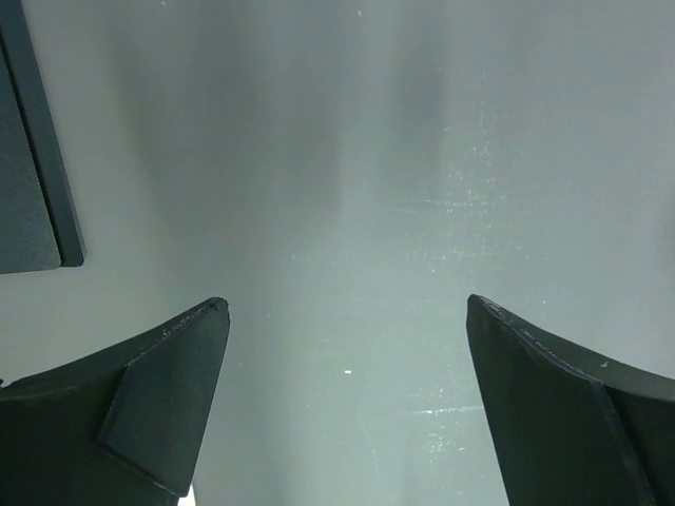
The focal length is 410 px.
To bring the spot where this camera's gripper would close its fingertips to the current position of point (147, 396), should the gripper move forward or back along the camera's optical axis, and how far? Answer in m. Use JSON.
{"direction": "back", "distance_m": 0.059}

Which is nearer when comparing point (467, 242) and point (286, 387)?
point (467, 242)

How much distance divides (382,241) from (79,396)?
0.18 meters

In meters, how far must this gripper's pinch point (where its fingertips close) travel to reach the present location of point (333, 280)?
0.09

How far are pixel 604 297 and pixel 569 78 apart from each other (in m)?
0.14

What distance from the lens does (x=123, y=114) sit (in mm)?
189

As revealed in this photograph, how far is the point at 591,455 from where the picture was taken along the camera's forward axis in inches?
2.83

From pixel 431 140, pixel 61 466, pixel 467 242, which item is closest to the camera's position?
pixel 61 466

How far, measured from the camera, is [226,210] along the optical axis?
213mm

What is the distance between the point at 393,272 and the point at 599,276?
0.435ft

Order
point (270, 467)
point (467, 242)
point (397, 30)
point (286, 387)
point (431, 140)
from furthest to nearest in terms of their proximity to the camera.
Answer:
point (270, 467) > point (286, 387) > point (467, 242) > point (431, 140) > point (397, 30)

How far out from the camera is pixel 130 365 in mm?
85

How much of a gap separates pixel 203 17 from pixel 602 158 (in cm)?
21.4

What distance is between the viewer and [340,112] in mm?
199

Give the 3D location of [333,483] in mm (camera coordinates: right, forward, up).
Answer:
(-7, 311, -175)

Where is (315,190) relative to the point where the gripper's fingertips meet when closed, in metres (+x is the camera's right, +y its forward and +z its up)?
(-0.015, 0.065, 0.052)

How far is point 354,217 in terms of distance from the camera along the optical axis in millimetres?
222

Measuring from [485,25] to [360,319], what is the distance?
16.8 centimetres

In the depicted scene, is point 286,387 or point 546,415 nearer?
point 546,415

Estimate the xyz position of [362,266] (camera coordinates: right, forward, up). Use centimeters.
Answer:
(1.1, 23.5, -0.7)

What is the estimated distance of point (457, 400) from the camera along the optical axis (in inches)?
11.31

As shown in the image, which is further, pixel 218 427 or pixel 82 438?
pixel 218 427

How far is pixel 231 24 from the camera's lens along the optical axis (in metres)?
0.18

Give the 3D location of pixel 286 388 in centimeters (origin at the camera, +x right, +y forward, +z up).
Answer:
(-3.7, 26.7, -8.7)

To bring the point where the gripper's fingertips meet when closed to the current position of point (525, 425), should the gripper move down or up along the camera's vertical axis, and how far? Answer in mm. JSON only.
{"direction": "down", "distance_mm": 22}

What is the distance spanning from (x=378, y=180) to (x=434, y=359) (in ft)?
0.42

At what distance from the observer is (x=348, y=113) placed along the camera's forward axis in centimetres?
20.0
